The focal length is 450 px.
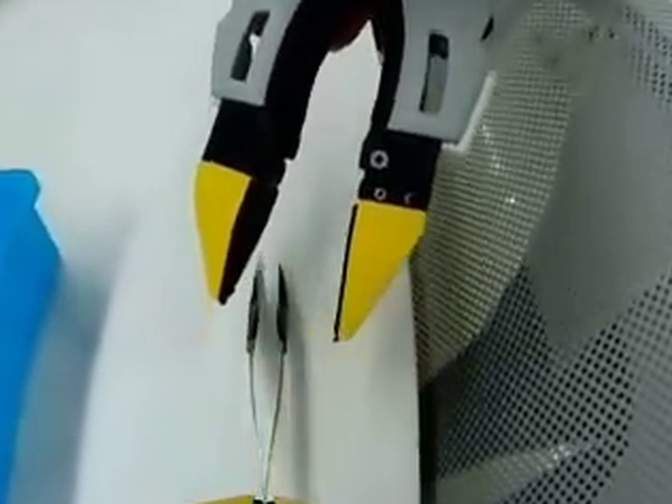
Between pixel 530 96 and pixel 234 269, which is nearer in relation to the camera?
pixel 234 269

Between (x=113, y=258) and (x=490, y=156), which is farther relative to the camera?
(x=490, y=156)

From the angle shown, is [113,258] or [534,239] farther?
[534,239]

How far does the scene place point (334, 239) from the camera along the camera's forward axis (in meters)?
0.218

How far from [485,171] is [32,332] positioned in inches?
9.74

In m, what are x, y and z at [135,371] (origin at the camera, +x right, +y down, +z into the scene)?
(-0.081, 0.049, 0.165)

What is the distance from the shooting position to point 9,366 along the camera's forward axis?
137 mm

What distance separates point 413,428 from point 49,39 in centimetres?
42.0

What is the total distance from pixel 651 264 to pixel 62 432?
0.840 feet

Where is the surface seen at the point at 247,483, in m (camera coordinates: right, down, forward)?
(-0.031, 0.085, 0.147)

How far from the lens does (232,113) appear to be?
14.0 centimetres

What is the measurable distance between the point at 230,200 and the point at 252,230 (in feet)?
0.046

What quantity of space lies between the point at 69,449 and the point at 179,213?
125 millimetres

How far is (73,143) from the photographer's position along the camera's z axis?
0.776 feet

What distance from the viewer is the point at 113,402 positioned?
0.156m

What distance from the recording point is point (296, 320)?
190 mm

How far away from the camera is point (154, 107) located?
0.862 feet

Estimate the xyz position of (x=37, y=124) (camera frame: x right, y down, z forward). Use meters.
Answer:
(-0.197, -0.091, 0.245)

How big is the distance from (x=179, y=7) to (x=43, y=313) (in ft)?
1.044

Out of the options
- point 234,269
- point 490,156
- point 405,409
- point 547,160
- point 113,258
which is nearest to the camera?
point 234,269

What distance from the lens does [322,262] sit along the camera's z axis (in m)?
0.209

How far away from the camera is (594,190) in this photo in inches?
7.60

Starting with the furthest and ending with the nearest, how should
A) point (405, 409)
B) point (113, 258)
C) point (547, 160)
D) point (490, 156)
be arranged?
point (490, 156)
point (547, 160)
point (113, 258)
point (405, 409)
